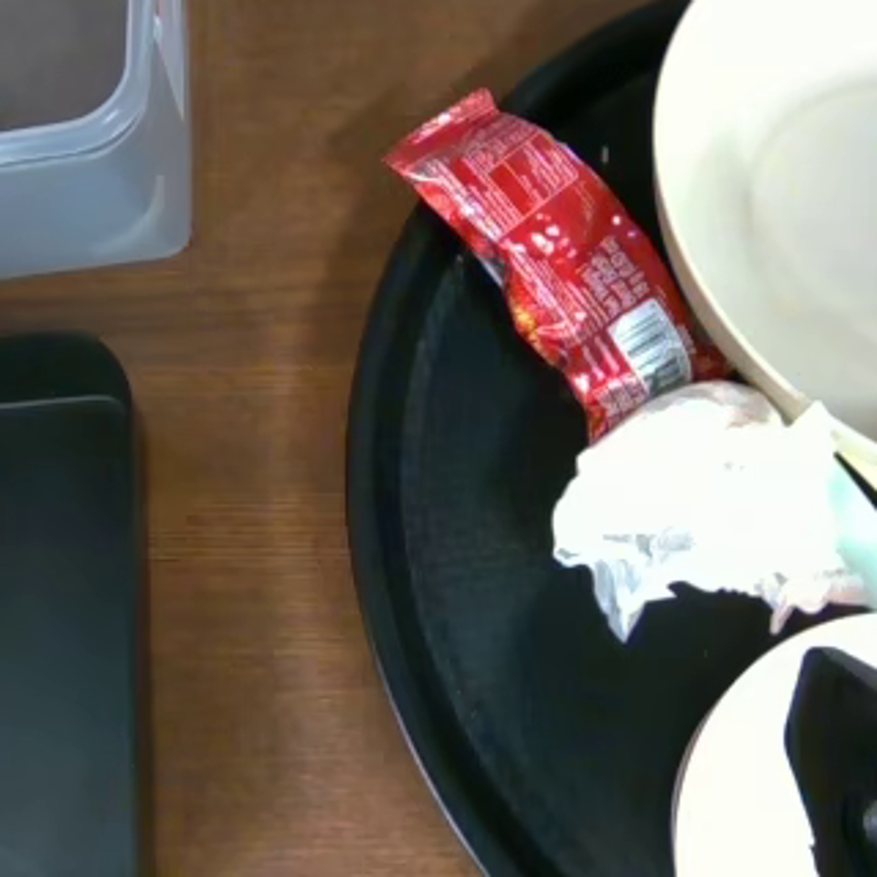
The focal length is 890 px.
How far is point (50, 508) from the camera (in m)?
0.29
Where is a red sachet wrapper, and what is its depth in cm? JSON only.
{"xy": [516, 193], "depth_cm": 27.5}
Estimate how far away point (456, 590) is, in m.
0.27
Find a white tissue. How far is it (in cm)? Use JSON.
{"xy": [694, 505], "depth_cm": 24.7}
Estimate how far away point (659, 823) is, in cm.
25.1
